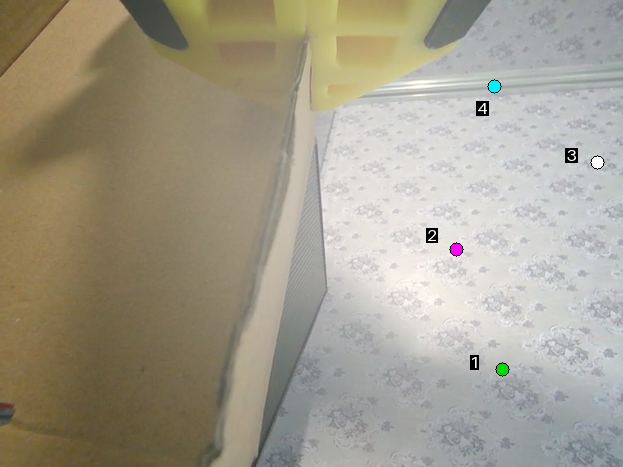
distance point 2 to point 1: 191 mm
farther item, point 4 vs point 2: point 4
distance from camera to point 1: 466 mm
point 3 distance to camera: 656 mm
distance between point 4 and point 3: 285 mm
